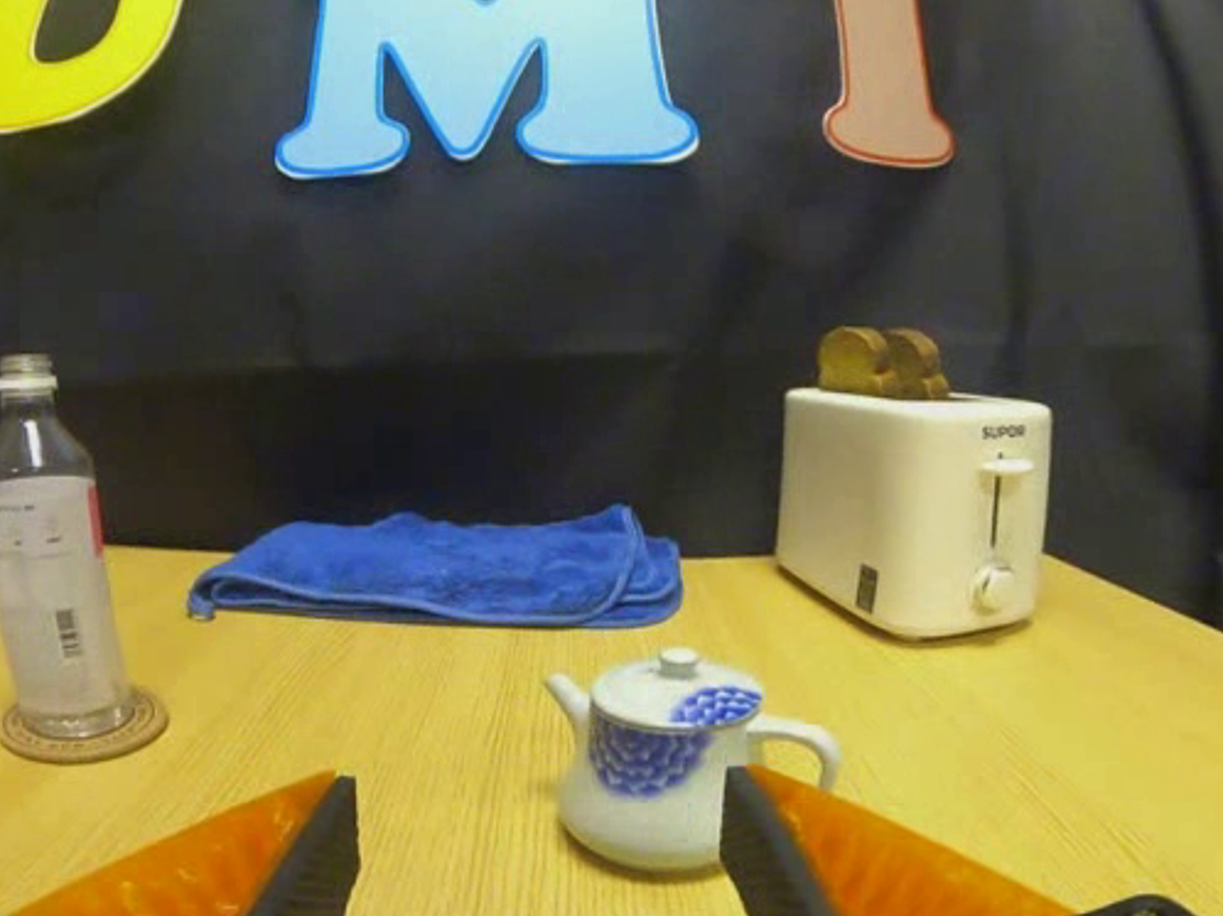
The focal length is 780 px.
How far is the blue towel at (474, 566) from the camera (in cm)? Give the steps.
Physical span ≈ 34.5 cm
Endpoints: (217, 566), (676, 566)
Span in pixels = 676 - 217 = 459 px
Distance = focal length · physical span / span in pixels = 780 · 34.5 / 459 = 58.6 cm
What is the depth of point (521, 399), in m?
0.644
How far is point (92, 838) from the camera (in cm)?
23.5
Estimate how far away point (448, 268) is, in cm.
61.8
